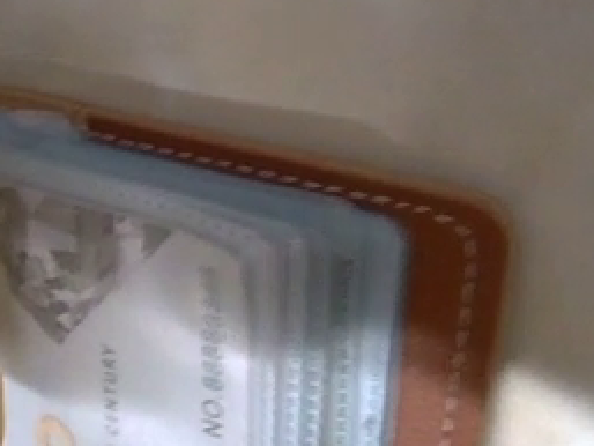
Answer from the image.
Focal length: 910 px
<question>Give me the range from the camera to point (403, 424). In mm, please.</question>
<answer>Depth: 113 millimetres.</answer>
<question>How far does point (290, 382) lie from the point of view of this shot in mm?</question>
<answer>Estimated at 112 millimetres.</answer>
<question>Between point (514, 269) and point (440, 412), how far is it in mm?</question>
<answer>Estimated: 19 millimetres.</answer>
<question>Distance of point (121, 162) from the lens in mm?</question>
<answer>114 millimetres or so.</answer>
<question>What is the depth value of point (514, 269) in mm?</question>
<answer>107 millimetres from the camera.</answer>
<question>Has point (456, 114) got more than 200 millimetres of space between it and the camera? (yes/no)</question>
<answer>no</answer>
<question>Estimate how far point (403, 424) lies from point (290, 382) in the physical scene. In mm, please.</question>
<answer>About 14 millimetres.</answer>
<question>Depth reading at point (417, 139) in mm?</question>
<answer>Approximately 106 millimetres.</answer>
